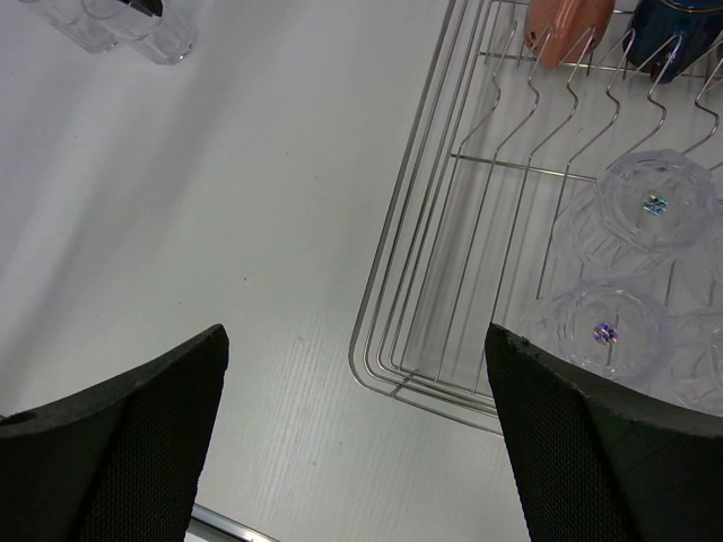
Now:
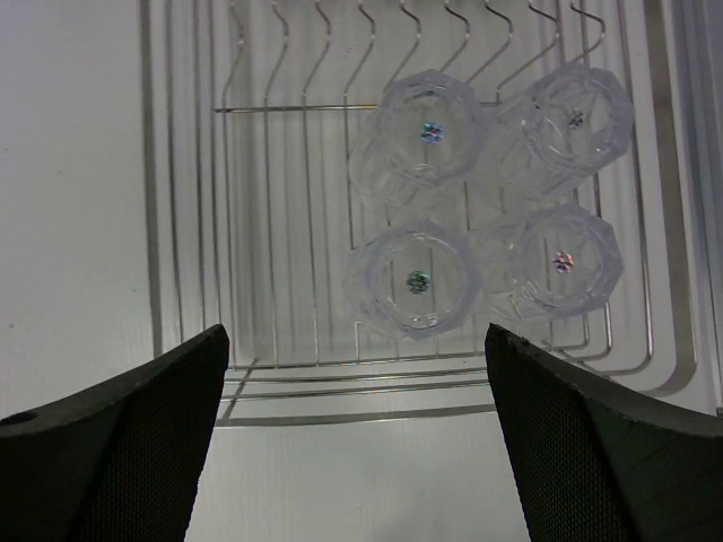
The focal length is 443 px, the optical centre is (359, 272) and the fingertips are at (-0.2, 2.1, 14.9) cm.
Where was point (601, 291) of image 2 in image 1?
out of view
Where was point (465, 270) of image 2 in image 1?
[657, 339]
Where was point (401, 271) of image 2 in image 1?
[591, 318]
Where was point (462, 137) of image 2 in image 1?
[686, 217]
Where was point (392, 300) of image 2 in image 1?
[575, 342]
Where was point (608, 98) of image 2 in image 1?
out of view
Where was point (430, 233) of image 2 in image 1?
[630, 292]
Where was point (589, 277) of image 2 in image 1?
out of view
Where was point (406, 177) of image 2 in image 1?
[618, 237]
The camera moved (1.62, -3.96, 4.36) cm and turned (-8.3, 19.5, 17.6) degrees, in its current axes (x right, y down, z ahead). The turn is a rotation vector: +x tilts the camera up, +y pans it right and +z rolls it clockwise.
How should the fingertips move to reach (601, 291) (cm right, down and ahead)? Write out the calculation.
In image 1: out of view, so can't triangulate
Estimated depth ≈ 24.8 cm
Right of the camera ≈ 13.7 cm
Down from the camera ≈ 1.1 cm
From the fingertips = (right, down, depth) - fingertips = (13.7, 1.1, 24.8) - (-0.2, 2.1, 14.9) = (13.9, -1.0, 9.9) cm
If I closed now, would that point be between the fingertips? no
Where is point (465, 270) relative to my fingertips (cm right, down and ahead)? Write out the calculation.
In image 1: (657, 339)
Lens distortion: small
With the camera's turn undone = (657, 339) rotated by (8.3, -19.5, -17.6) degrees = (471, 211)
Parallax in y = 211 - 270 = -59 px
Pixels from centre = 211 - 272 = -61 px
Depth = (focal length · move down - pixels from centre · move ahead) / parallax = (443 · (-3.96) - (-61) · 4.36) / (-59) = (-1754.28 - (-265.96)) / (-59) = -1488.32 / (-59) = 25.2 cm
Right of the camera = (x - centre x) · depth / focal length = (465 - 359) · 25.2 / 443 = 6.0 cm
Down from the camera = (y - centre y) · depth / focal length = (270 - 272) · 25.2 / 443 = -0.1 cm
From the fingertips = (right, down, depth) - fingertips = (6.0, -0.1, 25.2) - (-0.2, 2.1, 14.9) = (6.2, -2.2, 10.3) cm
If I closed now, would that point be between the fingertips? no
